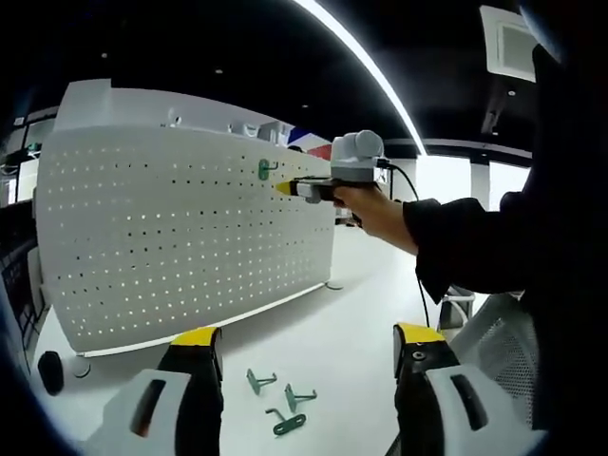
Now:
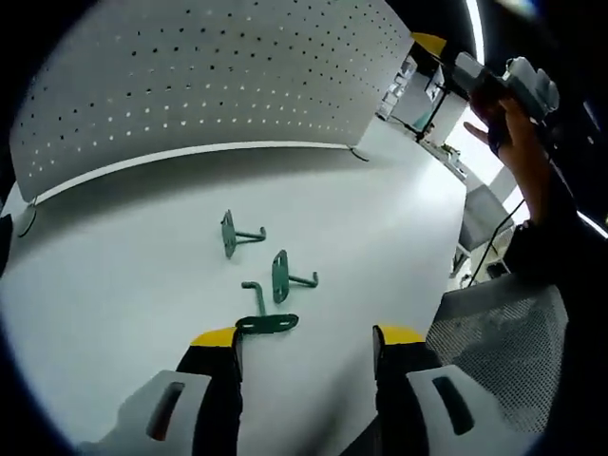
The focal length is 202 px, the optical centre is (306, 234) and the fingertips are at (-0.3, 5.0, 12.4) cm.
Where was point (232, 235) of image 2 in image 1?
[255, 382]
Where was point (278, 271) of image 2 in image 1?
[288, 395]
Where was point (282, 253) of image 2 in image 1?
[288, 385]
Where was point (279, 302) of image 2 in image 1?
[292, 411]
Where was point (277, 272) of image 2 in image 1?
[288, 395]
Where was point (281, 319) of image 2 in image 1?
[296, 419]
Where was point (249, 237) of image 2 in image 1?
[266, 381]
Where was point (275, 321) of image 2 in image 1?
[292, 422]
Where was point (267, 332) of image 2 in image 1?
[289, 430]
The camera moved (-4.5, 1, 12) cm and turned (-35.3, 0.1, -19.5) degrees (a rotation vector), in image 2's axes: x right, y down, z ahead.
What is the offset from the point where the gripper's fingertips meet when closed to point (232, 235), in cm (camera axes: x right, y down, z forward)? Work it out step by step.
Same point in image 1: (255, 382)
Lens distortion: too large to triangulate
Depth by eye ≈ 15.9 cm
Right of the camera ≈ -6.1 cm
Down from the camera ≈ 0.1 cm
Offset = (right, down, depth) - fingertips = (-6.1, 0.1, 15.9) - (-0.3, 5.0, 12.4) = (-5.8, -4.9, 3.5) cm
Between the fingers? no
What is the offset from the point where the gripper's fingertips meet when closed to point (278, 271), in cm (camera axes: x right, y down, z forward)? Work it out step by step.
Same point in image 1: (288, 395)
Lens distortion: too large to triangulate
Depth by eye ≈ 16.0 cm
Right of the camera = (x - centre x) · depth / focal length = (278 - 306) · 16.0 / 202 = -2.2 cm
Down from the camera = (y - centre y) · depth / focal length = (271 - 234) · 16.0 / 202 = 2.9 cm
Offset = (right, down, depth) - fingertips = (-2.2, 2.9, 16.0) - (-0.3, 5.0, 12.4) = (-1.9, -2.1, 3.6) cm
Between the fingers? no
